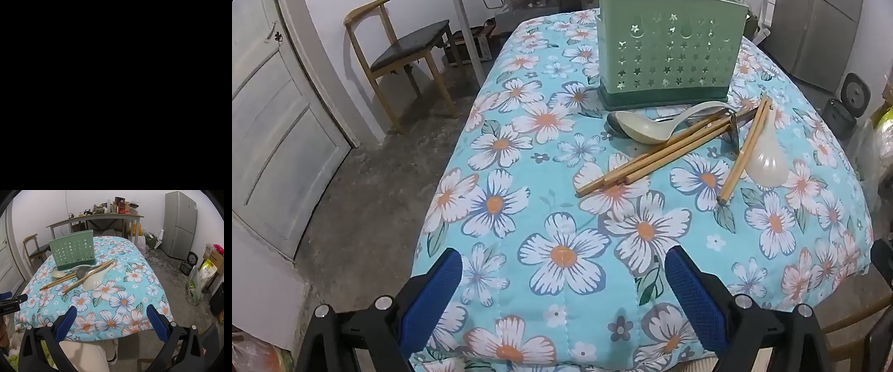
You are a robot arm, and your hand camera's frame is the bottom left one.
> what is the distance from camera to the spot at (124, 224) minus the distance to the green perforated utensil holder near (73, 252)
~125 cm.
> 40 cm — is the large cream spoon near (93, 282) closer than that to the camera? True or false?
True.
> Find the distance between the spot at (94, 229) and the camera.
~164 cm.
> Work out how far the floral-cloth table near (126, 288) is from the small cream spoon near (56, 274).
~26 cm.
